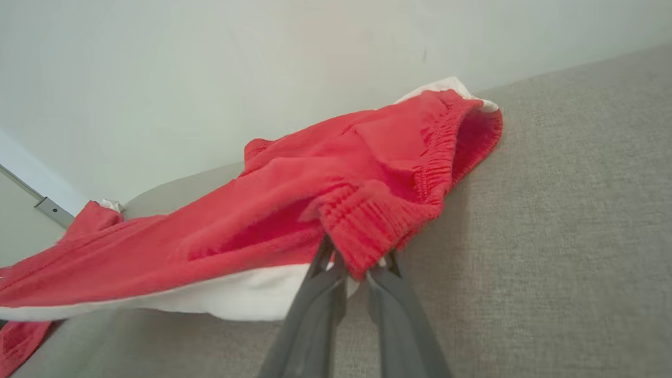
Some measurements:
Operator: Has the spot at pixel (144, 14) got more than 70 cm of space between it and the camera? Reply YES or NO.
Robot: NO.
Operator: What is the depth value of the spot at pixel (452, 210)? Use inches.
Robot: 7.0 in.
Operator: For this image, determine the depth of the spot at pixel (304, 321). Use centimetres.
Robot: 6.7 cm.
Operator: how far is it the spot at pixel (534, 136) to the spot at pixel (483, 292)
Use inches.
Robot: 4.4 in.
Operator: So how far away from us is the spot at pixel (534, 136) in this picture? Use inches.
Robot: 7.5 in.
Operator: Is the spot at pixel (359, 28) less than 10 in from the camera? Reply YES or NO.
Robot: NO.
